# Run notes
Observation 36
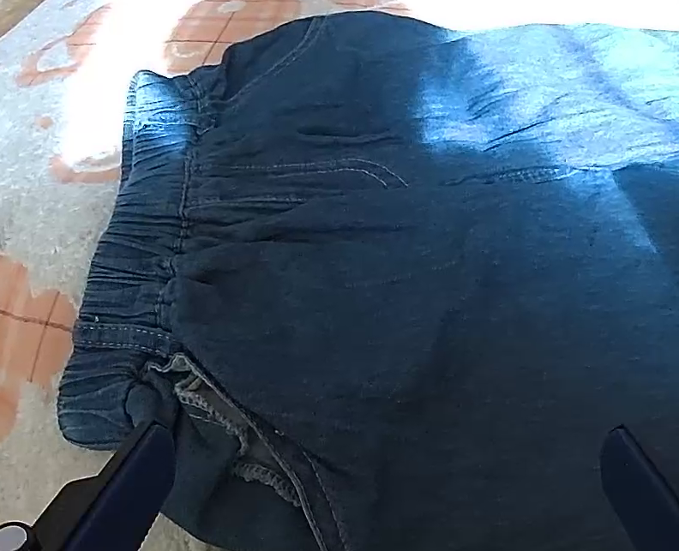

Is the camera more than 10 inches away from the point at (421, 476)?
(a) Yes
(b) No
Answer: (b)
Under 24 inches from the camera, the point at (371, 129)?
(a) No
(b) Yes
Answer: (b)
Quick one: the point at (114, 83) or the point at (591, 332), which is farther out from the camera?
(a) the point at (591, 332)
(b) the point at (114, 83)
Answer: (b)
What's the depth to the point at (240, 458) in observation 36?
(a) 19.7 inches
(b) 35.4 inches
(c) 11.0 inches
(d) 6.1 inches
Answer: (d)
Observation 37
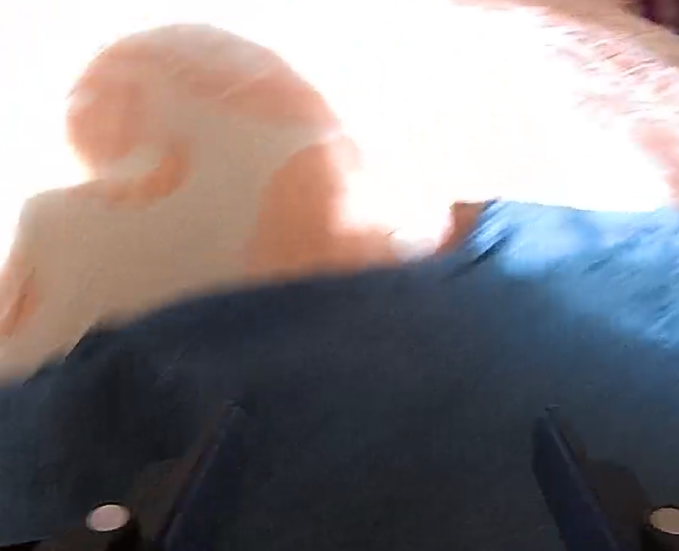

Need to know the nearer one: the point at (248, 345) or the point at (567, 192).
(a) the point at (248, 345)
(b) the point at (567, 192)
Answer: (a)
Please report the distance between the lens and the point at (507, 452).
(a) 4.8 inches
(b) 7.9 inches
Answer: (b)
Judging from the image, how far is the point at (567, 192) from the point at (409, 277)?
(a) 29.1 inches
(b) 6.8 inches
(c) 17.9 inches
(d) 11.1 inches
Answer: (b)
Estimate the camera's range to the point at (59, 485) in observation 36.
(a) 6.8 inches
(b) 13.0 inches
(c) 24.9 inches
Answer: (a)
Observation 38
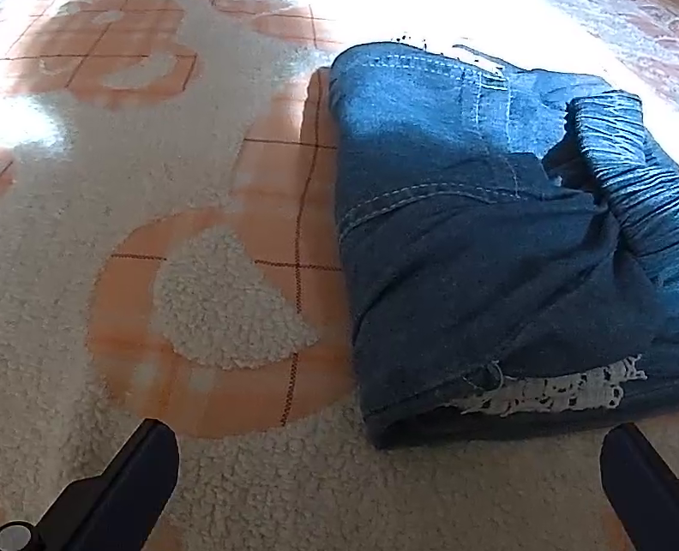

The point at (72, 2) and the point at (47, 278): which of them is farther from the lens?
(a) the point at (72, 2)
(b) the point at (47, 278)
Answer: (a)
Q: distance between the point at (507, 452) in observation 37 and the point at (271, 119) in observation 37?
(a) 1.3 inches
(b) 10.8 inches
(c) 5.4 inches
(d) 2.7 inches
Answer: (b)
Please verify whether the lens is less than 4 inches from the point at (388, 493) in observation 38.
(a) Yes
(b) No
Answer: (b)
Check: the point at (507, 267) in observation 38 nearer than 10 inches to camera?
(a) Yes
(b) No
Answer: (a)
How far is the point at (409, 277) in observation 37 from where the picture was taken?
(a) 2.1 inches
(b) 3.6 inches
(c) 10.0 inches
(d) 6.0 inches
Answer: (c)
